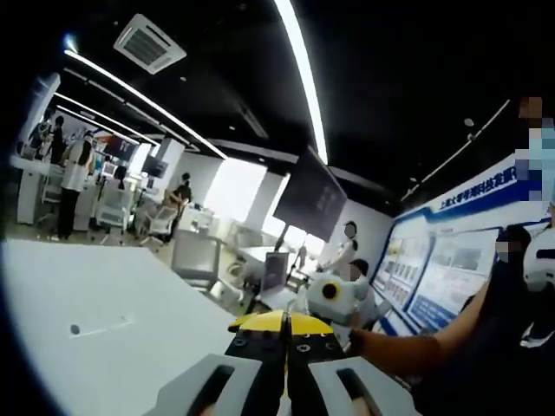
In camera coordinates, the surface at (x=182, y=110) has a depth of 316.9 centimeters.
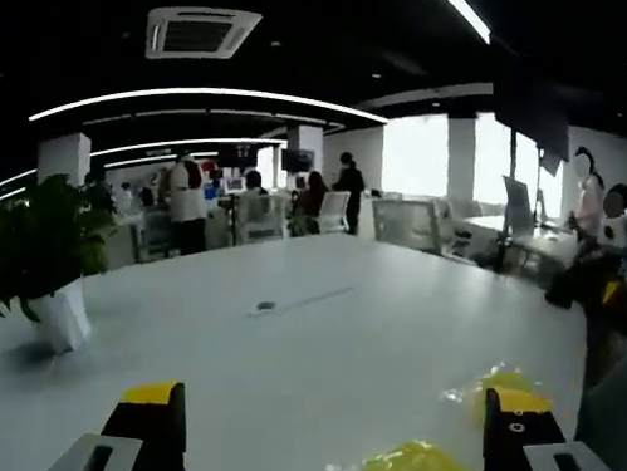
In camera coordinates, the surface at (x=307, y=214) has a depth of 359.9 centimeters.
